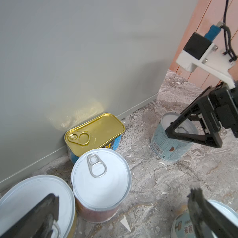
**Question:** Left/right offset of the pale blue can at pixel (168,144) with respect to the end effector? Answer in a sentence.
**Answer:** Laterally, the pale blue can at pixel (168,144) lies away from the gripper tips by 9.0 centimetres right.

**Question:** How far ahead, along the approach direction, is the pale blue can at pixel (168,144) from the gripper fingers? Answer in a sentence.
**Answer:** The approach-axis offset between the TCP and the pale blue can at pixel (168,144) is 14.5 centimetres.

